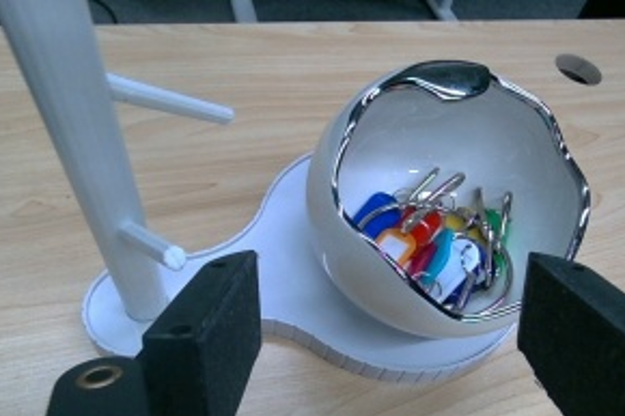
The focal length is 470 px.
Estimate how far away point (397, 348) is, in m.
0.244
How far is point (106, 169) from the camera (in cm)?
15.0
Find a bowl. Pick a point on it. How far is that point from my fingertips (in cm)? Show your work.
Where the fingertips would meet: pixel (387, 290), depth ≈ 11.4 cm
Bowl: pixel (442, 126), depth ≈ 26.6 cm
Ahead = object depth − fingertip depth = 26.6 − 11.4 = 15.2 cm
Right of the fingertips ≈ 4.5 cm
Down from the fingertips ≈ -8.3 cm
Straight-line distance = √(ahead² + right² + down²) = √(15.2² + 4.5² + (-8.3)²) = 17.9 cm
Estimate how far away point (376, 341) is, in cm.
24.3
